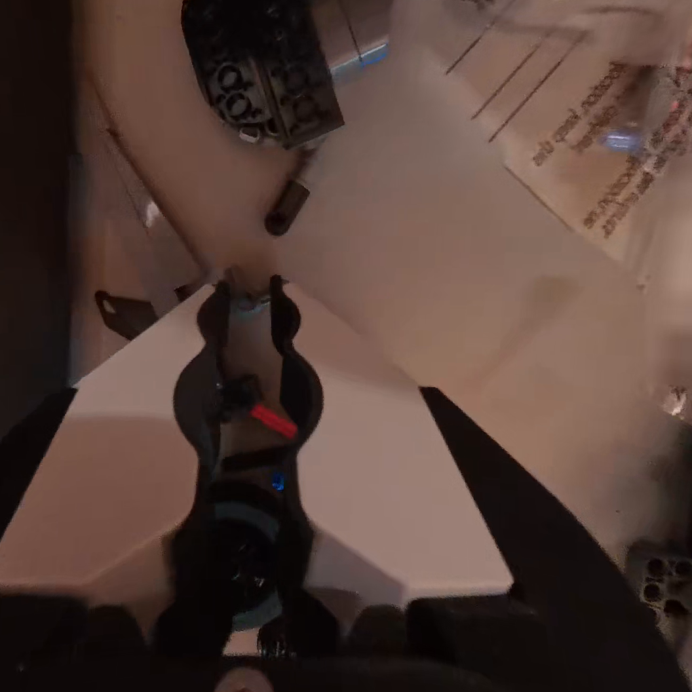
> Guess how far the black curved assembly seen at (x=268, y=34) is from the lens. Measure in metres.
Roughly 0.132 metres.
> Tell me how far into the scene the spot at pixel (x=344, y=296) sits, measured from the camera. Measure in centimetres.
Estimated at 16.1 centimetres.
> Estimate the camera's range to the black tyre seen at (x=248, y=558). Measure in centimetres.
The depth is 15.9 centimetres.
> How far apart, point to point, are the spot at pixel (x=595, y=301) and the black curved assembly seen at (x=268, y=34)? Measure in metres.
About 0.118 metres.
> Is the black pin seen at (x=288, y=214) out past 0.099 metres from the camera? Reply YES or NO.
YES
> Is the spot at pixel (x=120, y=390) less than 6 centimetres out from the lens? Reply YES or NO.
NO
